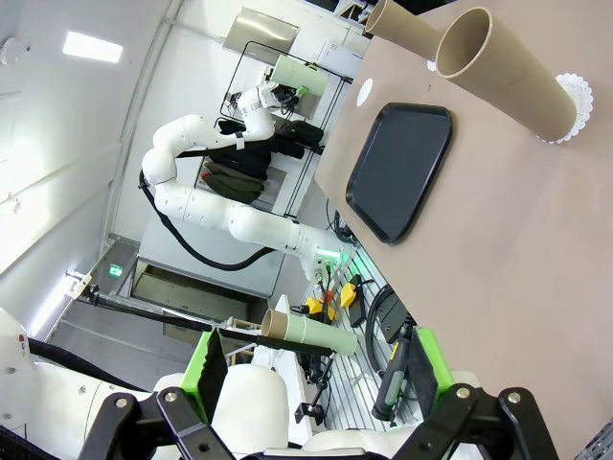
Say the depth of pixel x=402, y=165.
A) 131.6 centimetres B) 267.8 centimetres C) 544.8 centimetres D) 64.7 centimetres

D) 64.7 centimetres

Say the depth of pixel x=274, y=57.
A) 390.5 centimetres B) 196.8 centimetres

A) 390.5 centimetres

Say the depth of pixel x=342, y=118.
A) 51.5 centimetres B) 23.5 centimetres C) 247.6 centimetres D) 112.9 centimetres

D) 112.9 centimetres

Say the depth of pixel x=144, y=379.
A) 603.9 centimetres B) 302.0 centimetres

B) 302.0 centimetres

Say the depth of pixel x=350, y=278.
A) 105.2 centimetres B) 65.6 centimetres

A) 105.2 centimetres

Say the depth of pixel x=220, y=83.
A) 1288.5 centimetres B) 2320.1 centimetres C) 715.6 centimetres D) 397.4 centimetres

D) 397.4 centimetres

